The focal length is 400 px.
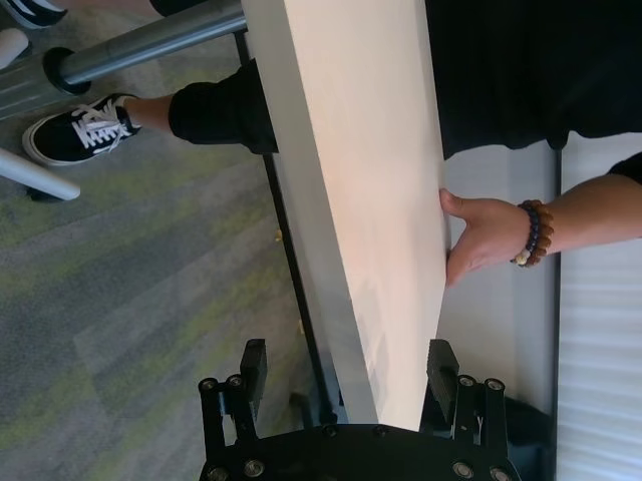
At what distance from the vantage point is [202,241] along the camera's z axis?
121.9 centimetres

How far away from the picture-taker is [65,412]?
2.716 feet

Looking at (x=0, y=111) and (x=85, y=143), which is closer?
(x=0, y=111)

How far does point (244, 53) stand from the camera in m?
1.421

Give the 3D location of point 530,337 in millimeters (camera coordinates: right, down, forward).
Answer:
(739, 334, 1389)

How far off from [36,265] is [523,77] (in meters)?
0.904

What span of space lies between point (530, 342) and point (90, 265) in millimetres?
1394

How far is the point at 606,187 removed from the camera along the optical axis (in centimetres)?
46.7

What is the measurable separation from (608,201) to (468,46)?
24.5 cm

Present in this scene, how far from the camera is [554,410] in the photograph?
143.6 centimetres

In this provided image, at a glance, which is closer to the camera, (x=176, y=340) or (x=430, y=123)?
(x=430, y=123)

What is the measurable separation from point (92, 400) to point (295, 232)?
0.938 meters

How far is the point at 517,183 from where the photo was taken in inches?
48.63

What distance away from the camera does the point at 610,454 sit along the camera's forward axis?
1.411m

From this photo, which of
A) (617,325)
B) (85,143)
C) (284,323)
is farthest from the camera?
(284,323)

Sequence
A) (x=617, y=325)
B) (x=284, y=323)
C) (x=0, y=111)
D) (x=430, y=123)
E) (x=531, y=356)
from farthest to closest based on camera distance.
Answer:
1. (x=284, y=323)
2. (x=531, y=356)
3. (x=617, y=325)
4. (x=0, y=111)
5. (x=430, y=123)

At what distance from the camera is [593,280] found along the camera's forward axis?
1.222 meters

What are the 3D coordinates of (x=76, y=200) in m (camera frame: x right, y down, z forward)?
(-0.539, -0.092, 0.866)

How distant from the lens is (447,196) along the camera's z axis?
17.60 inches

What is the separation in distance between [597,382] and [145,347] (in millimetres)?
1446

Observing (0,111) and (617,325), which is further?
(617,325)

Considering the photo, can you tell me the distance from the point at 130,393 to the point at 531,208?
97.4cm

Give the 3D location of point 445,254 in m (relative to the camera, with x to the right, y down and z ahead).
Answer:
(0.146, 0.013, 0.463)
